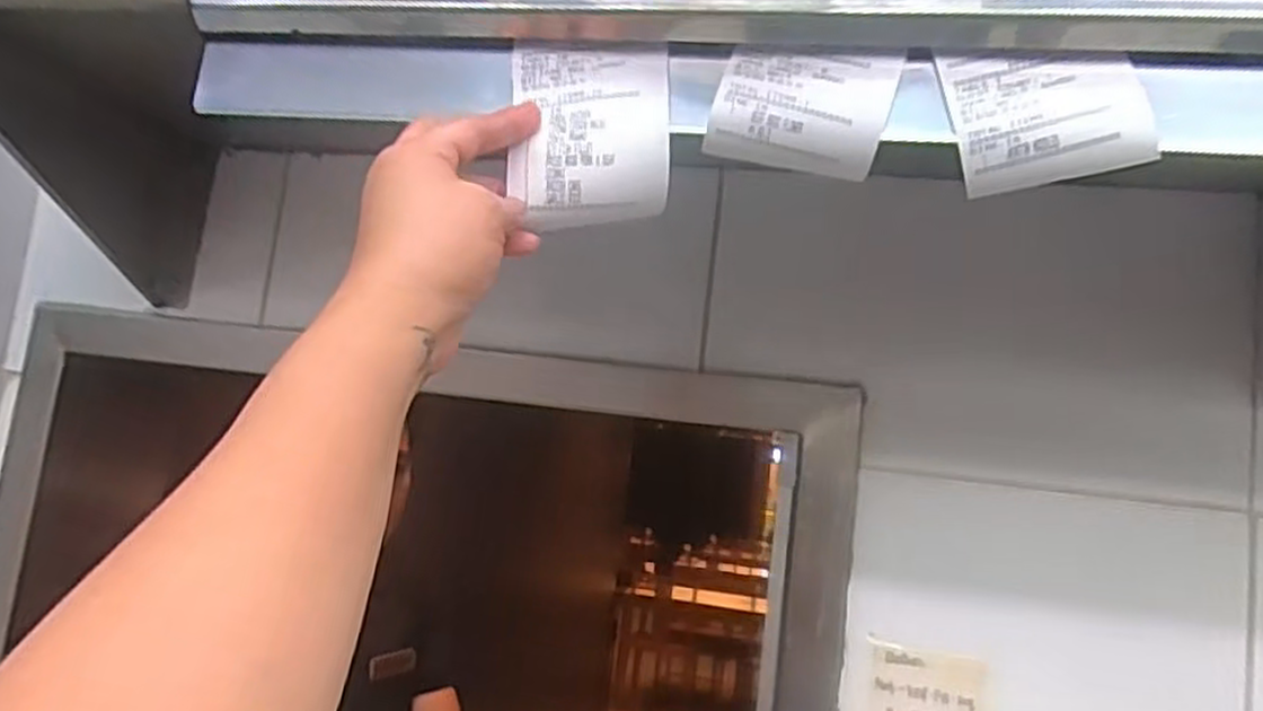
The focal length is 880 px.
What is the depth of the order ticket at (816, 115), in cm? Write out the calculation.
Endpoints: (709, 115), (889, 115)
True size ≈ 8.4 cm
Size in the image = 889 - 709 = 180 px
Distance from the camera = focal length * true size / size in the image = 880 * 8.4 / 180 = 41.1 cm
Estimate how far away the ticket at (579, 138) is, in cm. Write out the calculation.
Endpoints: (586, 48), (586, 226)
True size ≈ 8.6 cm
Size in the image = 226 - 48 = 178 px
Distance from the camera = focal length * true size / size in the image = 880 * 8.6 / 178 = 42.5 cm
